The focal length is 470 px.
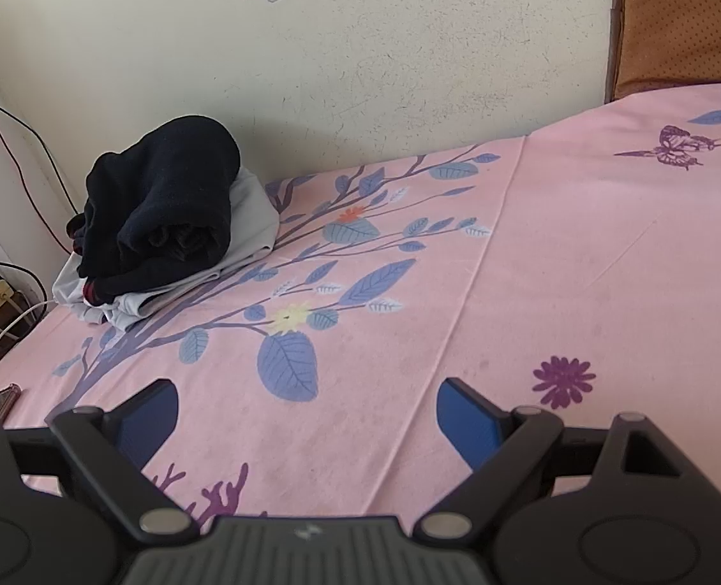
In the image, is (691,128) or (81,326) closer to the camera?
(691,128)

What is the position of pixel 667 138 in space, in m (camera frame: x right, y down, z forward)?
(0.213, -0.100, 0.263)

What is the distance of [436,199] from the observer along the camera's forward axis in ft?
1.183

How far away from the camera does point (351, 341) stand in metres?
0.251

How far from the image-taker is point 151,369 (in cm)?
31.1

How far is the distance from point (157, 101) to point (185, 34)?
0.350ft

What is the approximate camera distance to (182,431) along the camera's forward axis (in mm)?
242

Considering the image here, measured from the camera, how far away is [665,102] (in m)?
0.297

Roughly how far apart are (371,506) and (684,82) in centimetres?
38.9

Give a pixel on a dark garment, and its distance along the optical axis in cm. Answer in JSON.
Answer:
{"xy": [164, 208], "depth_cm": 36.5}

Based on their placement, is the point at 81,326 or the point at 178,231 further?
the point at 81,326

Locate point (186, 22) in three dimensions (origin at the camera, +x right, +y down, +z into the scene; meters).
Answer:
(-0.183, -0.296, 0.434)

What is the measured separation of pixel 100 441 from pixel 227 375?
0.203 m

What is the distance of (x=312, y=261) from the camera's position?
1.167 ft

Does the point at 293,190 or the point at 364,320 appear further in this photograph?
the point at 293,190

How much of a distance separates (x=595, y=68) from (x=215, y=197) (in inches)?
13.73

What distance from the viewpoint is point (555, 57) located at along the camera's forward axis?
1.141ft

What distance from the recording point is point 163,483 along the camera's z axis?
21.0cm
